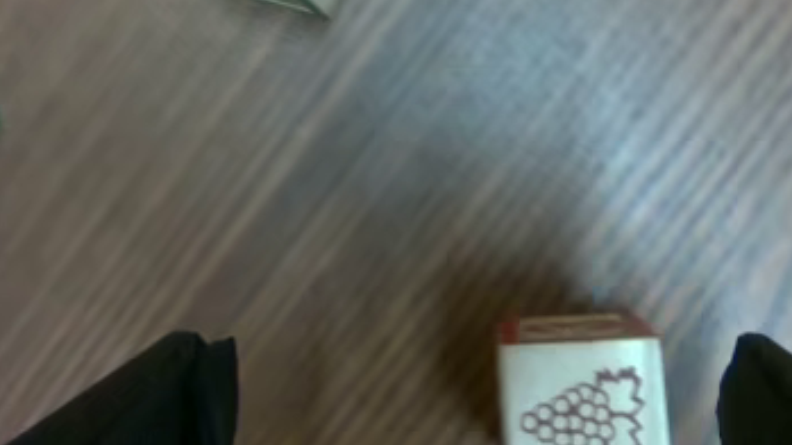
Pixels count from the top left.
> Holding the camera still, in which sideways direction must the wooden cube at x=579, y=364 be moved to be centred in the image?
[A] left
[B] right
A
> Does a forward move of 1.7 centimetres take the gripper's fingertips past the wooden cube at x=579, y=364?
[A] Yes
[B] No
B
